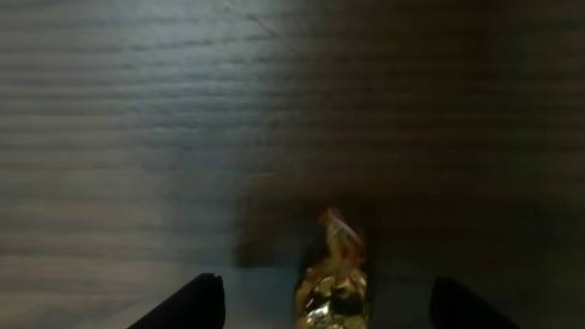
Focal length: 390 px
[request] Please estimate the fingertips' distance from the gold-wrapped candy. Answer in a sentence.
[reply] The gap is 0.5 cm.
